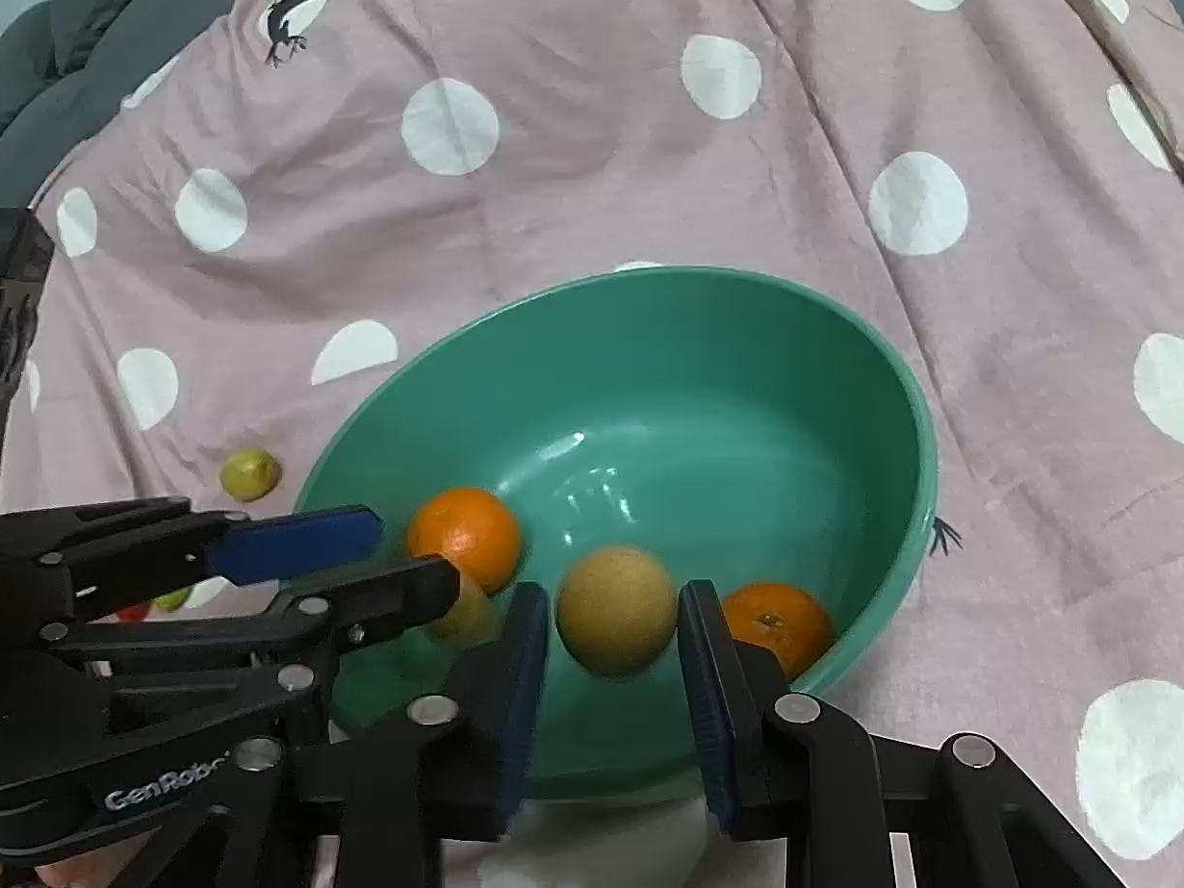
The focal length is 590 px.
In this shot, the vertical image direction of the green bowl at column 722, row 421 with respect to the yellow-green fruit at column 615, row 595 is up.
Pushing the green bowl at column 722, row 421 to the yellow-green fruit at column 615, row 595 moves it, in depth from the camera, closer
